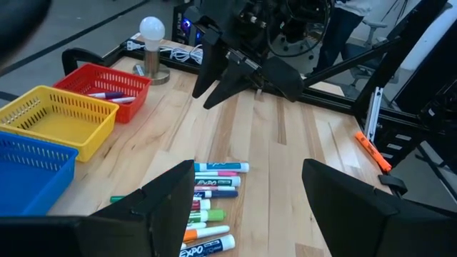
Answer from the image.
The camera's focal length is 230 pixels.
Query: Relative to my gripper, is the pink marker near (211,173) on the left or the right?
Result: Left
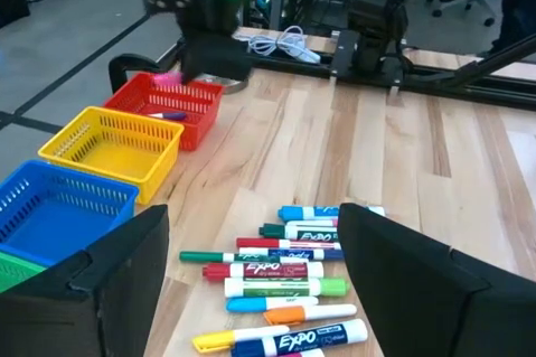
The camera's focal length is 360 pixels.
Query: Relative to my gripper, is the orange-capped marker on the left or the right?
Result: Right
